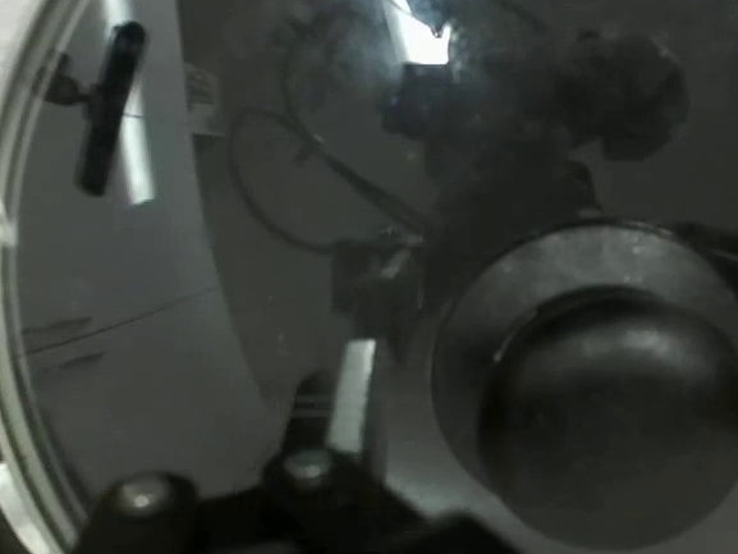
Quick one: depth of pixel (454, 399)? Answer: 15.3 centimetres
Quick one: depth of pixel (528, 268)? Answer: 15.3 centimetres
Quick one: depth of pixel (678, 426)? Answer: 14.4 centimetres
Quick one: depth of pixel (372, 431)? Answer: 13.1 centimetres
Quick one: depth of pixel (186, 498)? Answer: 11.2 centimetres
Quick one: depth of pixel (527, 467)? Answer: 14.8 centimetres
